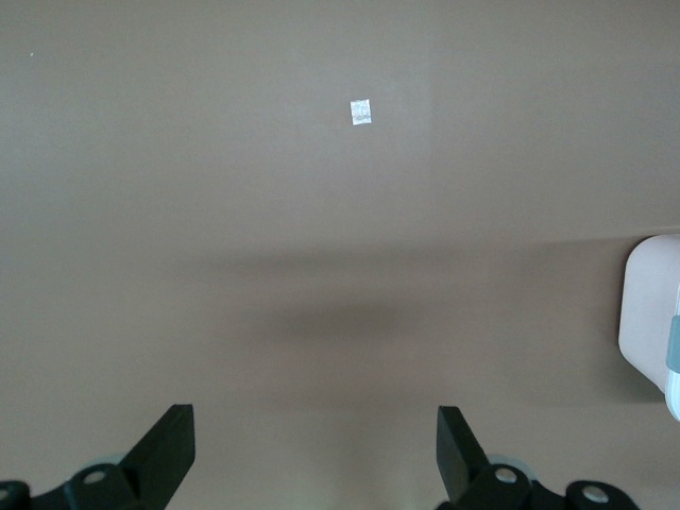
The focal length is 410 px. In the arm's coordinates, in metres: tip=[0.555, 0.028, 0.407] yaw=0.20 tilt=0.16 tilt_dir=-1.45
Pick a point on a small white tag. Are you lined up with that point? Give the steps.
Small white tag: pixel (361, 111)
Spot straight below the gripper: (339, 232)
Offset right in the image ≈ 0.032 m
Offset up in the image ≈ 0.158 m
Image right, in the arm's axes = (cos(yaw), sin(yaw)) = (cos(0.20), sin(0.20)) = (0.980, 0.199)
Image up, in the arm's axes = (-sin(yaw), cos(yaw)) = (-0.199, 0.980)
Move = offset right · image right + offset up · image up = 0.032 · (0.980, 0.199) + 0.158 · (-0.199, 0.980) = (0.000, 0.161) m
Target = tip + move = (0.555, 0.028) + (0.000, 0.161) = (0.555, 0.189) m
Distance to move = √(0.000² + 0.161²) = 0.161 m
Lined up (within 0.02 m)? 0.161 ≥ 0.02, so no
